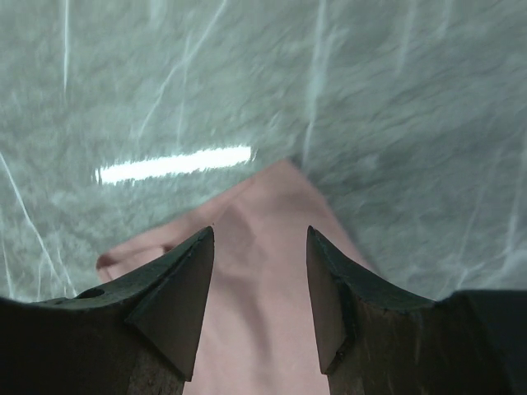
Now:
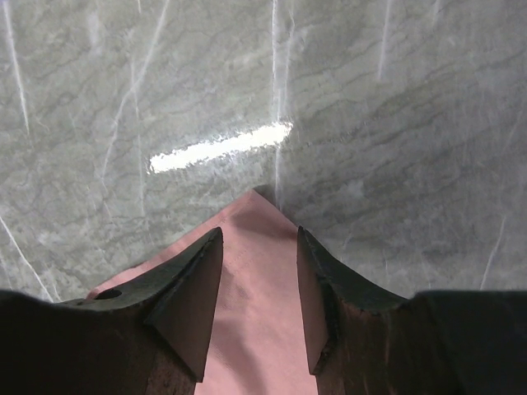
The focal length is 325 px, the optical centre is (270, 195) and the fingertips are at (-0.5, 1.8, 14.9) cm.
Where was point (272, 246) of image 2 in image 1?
[295, 211]
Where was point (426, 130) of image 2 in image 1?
[430, 117]
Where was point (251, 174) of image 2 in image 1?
[284, 145]
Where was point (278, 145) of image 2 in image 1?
[311, 121]
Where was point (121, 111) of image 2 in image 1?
[169, 79]
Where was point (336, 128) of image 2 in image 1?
[360, 111]
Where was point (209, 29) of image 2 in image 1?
[264, 19]
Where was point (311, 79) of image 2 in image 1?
[344, 70]
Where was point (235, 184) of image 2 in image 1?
[268, 153]
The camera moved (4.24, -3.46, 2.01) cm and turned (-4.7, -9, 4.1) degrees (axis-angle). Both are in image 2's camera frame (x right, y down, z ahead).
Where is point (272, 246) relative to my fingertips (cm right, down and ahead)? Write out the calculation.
Same point in image 1: (295, 211)
Lens distortion: small
With the camera's turn undone = (295, 211) rotated by (4.7, 9, -4.1) degrees = (348, 181)
Parallax in x = 348 - 272 = 76 px
Pixels from centre = 348 - 270 = 78 px
Depth = (focal length × move right - pixels from centre × move ahead) / parallax = (325 × 4.24 - 78 × 2.01) / 76 = (1378 - 156.78) / 76 = 1221.22 / 76 = 16.1 cm
Right of the camera = (x - centre x) × depth / focal length = (272 - 270) × 16.1 / 325 = 0.1 cm
Down from the camera = (y - centre y) × depth / focal length = (246 - 195) × 16.1 / 325 = 2.5 cm
Offset = (right, down, depth) - fingertips = (0.1, 2.5, 16.1) - (-0.5, 1.8, 14.9) = (0.6, 0.7, 1.2) cm
Is that point where the fingertips would close? maybe
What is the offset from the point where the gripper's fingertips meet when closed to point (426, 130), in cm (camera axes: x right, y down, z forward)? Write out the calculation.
Same point in image 1: (430, 117)
Lens distortion: small
With the camera's turn undone = (430, 117) rotated by (4.7, 9, -4.1) degrees = (497, 64)
Parallax in x = 497 - 426 = 71 px
Pixels from centre = 497 - 270 = 227 px
Depth = (focal length × move right - pixels from centre × move ahead) / parallax = (325 × 4.24 - 227 × 2.01) / 71 = (1378 - 456.27) / 71 = 921.73 / 71 = 13.0 cm
Right of the camera = (x - centre x) × depth / focal length = (426 - 270) × 13.0 / 325 = 6.2 cm
Down from the camera = (y - centre y) × depth / focal length = (130 - 195) × 13.0 / 325 = -2.6 cm
Offset = (right, down, depth) - fingertips = (6.2, -2.6, 13.0) - (-0.5, 1.8, 14.9) = (6.7, -4.4, -1.9) cm
Is that point where the fingertips would close? no
